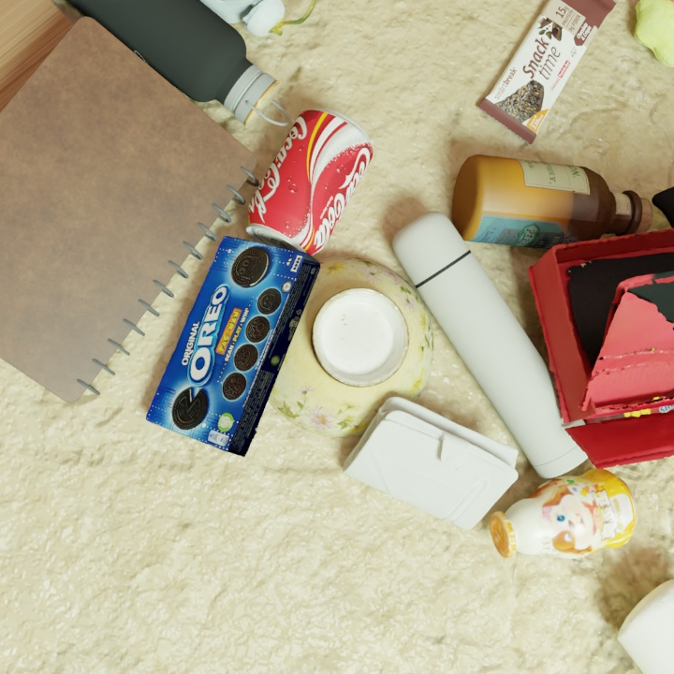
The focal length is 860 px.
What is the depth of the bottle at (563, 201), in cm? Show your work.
Opposite edges: (453, 196), (652, 217)
True size across the line of sight ≈ 16.0 cm
Size in the image = √((652 − 453)² + (217 − 196)²) = 200 px
Depth = focal length × true size ÷ size in the image = 860 × 16.0 ÷ 200 = 68.8 cm
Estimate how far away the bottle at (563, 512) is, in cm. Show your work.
Opposite edges: (491, 536), (633, 500)
True size across the line of sight ≈ 11.3 cm
Size in the image = √((633 − 491)² + (536 − 500)²) = 146 px
Depth = focal length × true size ÷ size in the image = 860 × 11.3 ÷ 146 = 66.6 cm
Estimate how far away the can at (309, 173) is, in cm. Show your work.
Opposite edges: (343, 115), (276, 242)
True size across the line of sight ≈ 10.8 cm
Size in the image = √((343 − 276)² + (242 − 115)²) = 144 px
Depth = focal length × true size ÷ size in the image = 860 × 10.8 ÷ 144 = 64.5 cm
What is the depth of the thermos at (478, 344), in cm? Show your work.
Opposite edges: (413, 222), (574, 469)
True size across the line of sight ≈ 23.1 cm
Size in the image = √((574 − 413)² + (469 − 222)²) = 295 px
Depth = focal length × true size ÷ size in the image = 860 × 23.1 ÷ 295 = 67.3 cm
